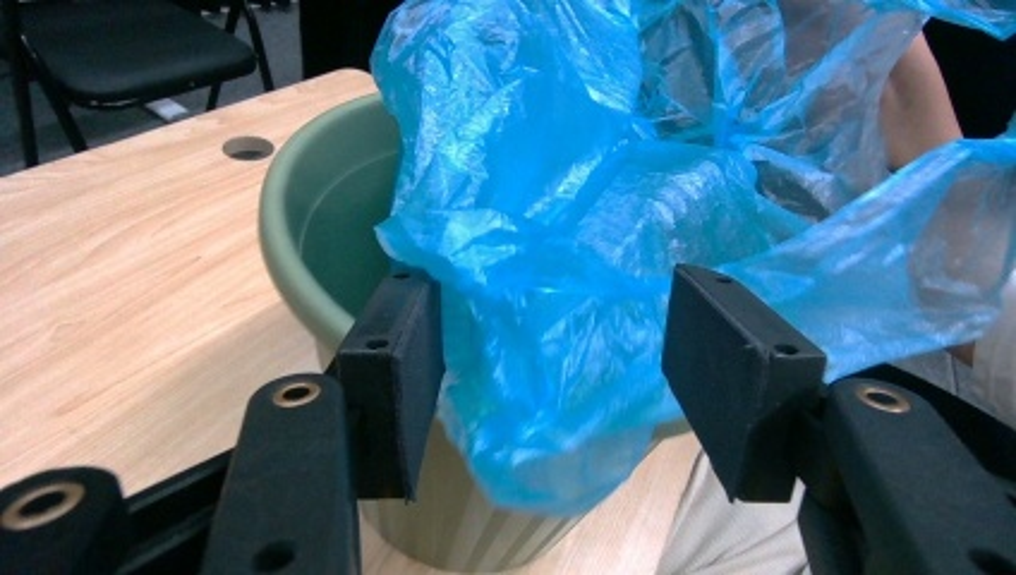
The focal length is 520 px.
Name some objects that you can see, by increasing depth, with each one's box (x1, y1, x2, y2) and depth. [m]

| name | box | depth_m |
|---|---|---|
| green trash bin | [259, 96, 577, 573] | 0.234 |
| black chair | [0, 0, 273, 168] | 0.929 |

